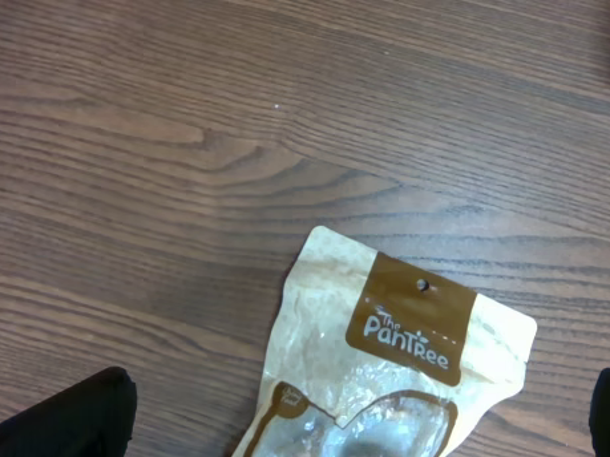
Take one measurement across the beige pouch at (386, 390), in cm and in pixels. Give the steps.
Real size ≈ 13.4 cm
Opposite edges: (268, 350), (477, 421)
Size in the image = √((477 − 268)² + (421 − 350)²) = 221 px
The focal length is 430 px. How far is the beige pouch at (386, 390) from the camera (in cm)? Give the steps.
Distance from the camera = focal length × real size / size in the image = 430 × 13.4 / 221 = 26.1 cm
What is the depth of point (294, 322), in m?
0.26
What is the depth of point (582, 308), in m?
0.28
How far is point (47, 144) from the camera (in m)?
0.28
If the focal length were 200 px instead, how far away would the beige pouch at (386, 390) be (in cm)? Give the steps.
Distance from the camera = focal length × real size / size in the image = 200 × 13.4 / 221 = 12.1 cm
